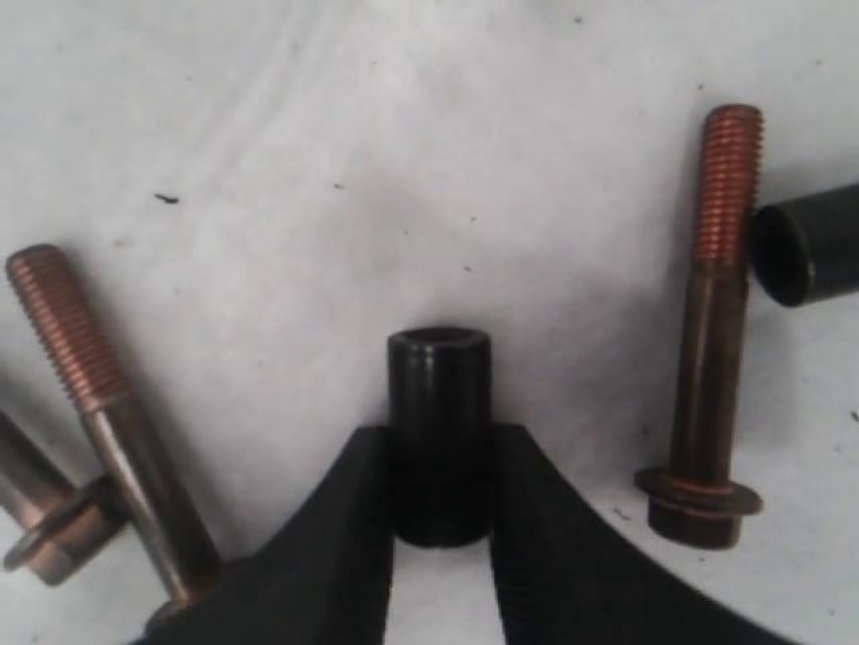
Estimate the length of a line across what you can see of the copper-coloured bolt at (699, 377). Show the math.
Physical span ≈ 6.1 cm
Endpoints: (699, 546), (700, 179)
Apparent span = √((700 − 699)² + (546 − 179)²) = 367 px
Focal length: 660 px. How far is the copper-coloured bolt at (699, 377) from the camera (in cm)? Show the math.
Distance = focal length × physical span / apparent span = 660 × 6.1 / 367 = 11.0 cm
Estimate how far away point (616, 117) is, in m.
0.121
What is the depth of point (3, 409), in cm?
11.7
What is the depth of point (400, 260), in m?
0.121
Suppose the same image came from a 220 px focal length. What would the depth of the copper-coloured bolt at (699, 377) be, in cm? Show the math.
Distance = focal length × physical span / apparent span = 220 × 6.1 / 367 = 3.7 cm
